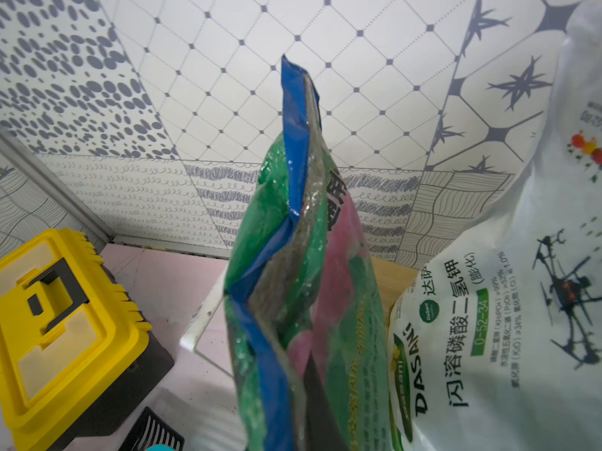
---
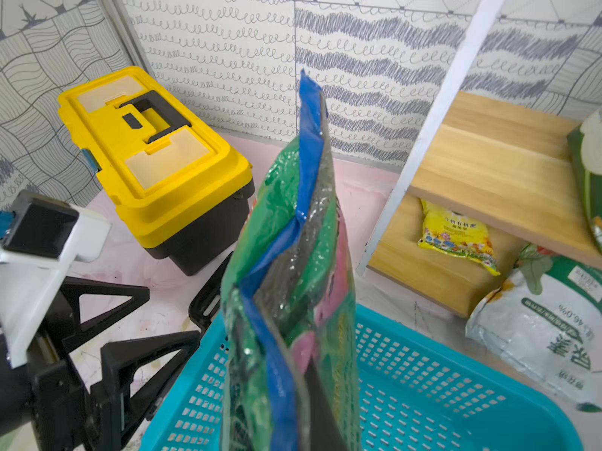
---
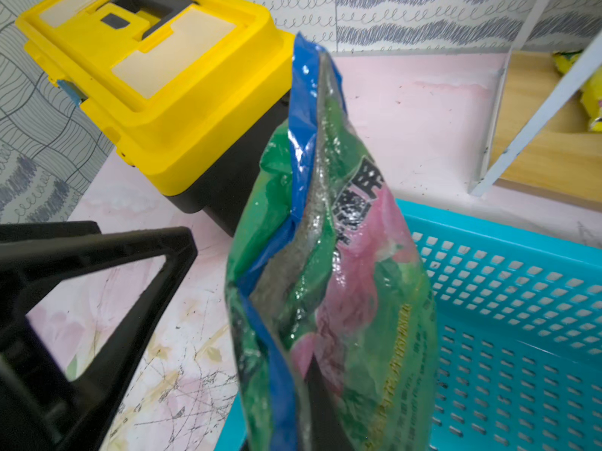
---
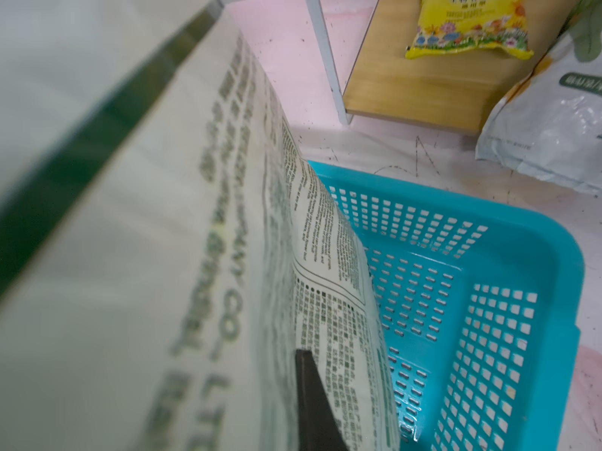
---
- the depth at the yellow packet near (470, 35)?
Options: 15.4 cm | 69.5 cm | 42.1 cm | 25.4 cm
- 25.4 cm
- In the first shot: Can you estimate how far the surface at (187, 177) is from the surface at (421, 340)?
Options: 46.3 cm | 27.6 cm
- 46.3 cm
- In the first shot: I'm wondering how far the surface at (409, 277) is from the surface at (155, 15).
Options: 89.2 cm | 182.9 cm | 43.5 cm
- 43.5 cm
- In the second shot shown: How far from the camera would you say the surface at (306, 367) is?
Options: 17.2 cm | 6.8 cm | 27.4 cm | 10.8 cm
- 6.8 cm
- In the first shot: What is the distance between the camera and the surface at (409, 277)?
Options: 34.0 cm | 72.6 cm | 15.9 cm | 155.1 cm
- 34.0 cm
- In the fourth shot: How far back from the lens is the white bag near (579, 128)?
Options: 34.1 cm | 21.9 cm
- 21.9 cm
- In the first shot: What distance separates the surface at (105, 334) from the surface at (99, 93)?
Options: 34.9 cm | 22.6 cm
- 34.9 cm
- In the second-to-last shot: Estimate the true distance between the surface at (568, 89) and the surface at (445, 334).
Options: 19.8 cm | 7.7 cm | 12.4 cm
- 19.8 cm
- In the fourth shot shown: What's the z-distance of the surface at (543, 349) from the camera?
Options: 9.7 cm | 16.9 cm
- 16.9 cm
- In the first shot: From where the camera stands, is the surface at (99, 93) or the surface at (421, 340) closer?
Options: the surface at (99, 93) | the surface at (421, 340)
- the surface at (421, 340)
